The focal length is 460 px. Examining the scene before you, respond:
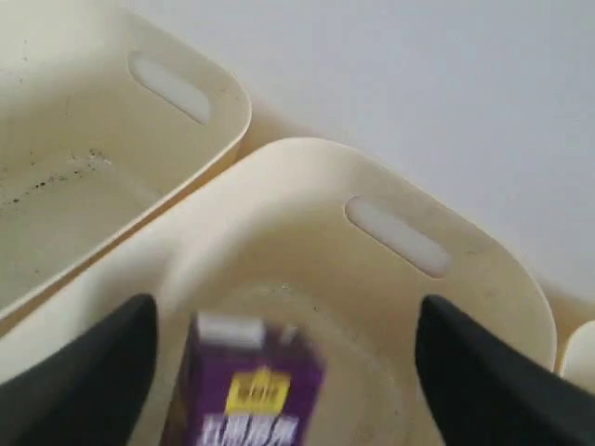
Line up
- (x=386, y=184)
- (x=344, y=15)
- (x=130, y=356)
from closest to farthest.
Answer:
(x=130, y=356) → (x=344, y=15) → (x=386, y=184)

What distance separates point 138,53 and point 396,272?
0.235 m

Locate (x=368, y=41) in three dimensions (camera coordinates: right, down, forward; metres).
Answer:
(0.037, -0.084, 0.237)

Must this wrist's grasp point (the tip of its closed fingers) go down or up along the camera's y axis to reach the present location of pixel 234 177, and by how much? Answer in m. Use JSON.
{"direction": "up", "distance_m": 0.046}

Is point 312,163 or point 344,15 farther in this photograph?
point 312,163

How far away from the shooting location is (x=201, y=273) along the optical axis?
27.0 cm

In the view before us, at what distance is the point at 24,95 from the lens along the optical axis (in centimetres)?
33.5

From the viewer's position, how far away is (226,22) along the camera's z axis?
279 millimetres

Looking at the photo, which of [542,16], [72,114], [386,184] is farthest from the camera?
[72,114]

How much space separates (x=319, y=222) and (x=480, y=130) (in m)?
0.125

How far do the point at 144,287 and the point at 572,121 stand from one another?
21.1cm

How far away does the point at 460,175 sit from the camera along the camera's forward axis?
0.842ft

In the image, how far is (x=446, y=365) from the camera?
0.331 ft

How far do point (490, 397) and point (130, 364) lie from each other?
0.232ft

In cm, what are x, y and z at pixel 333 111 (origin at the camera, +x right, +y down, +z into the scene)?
(2.2, -5.6, 27.7)

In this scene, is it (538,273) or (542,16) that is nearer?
(542,16)

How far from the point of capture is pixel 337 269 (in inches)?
13.02

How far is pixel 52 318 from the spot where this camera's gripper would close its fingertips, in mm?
108

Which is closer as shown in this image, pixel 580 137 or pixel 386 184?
pixel 580 137

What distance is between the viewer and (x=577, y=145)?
213 mm

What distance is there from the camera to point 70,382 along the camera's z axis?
2.94 inches

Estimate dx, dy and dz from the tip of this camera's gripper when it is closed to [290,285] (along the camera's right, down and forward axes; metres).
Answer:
(-0.004, 0.032, 0.235)

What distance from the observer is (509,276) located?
245 mm

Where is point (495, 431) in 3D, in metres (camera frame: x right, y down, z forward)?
(0.034, 0.039, 0.080)

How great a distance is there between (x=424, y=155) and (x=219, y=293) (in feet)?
0.532

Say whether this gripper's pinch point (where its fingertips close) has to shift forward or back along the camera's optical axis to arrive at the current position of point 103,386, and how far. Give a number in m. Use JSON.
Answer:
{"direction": "back", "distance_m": 0.036}

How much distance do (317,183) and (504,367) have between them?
0.741ft
